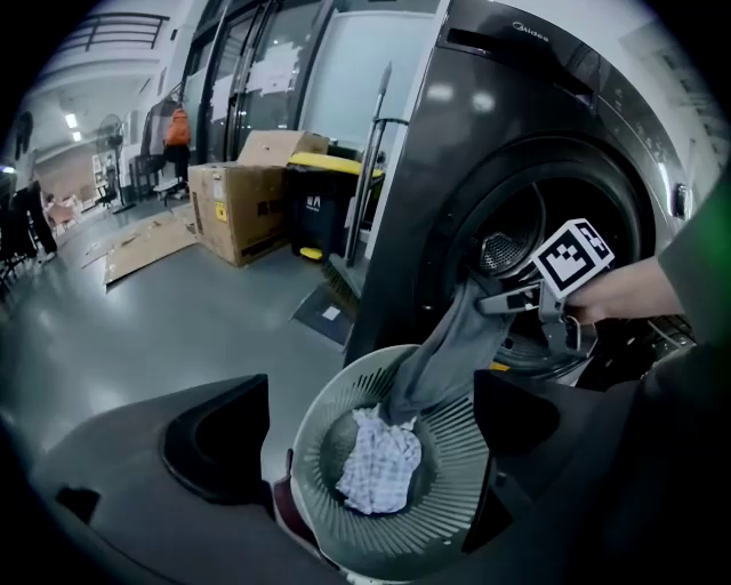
**Guess how far the cardboard box at [234, 205] is from the lens.**
58.8 centimeters.

**Guess how far the spot at [474, 319] is from the lens.**
25.4 centimeters.

**Guess how far the spot at [499, 165] is from the lens.**
14.2 centimeters.

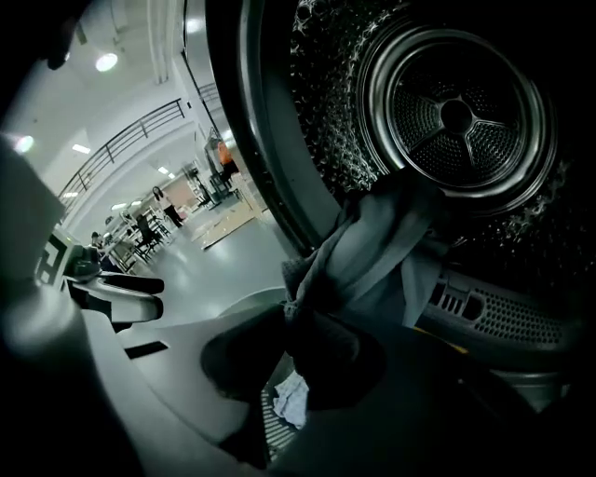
**Guess how far the spot at [193, 138] is from the lens.**
333.8 centimeters.

**Guess how far the spot at [310, 188] is from the lens.**
16.9 centimeters.

**Guess how far the spot at [179, 316] is from the lens.**
67.1 centimeters.

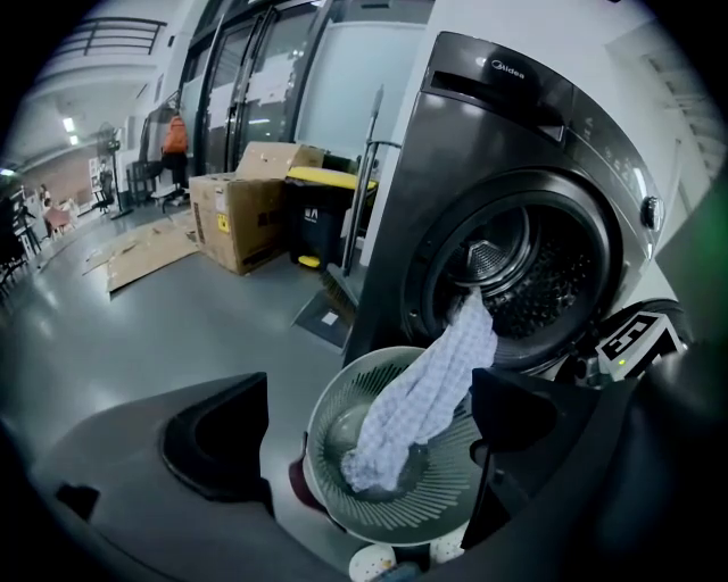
**Guess how far the yellow lid at [330, 177] is from the lens.**
66.3 centimeters.

**Guess how far the cloth at [425, 392] is from the lens.**
28.6 centimeters.

**Guess how far the spot at [239, 210] is from the lens.**
63.7 centimeters.

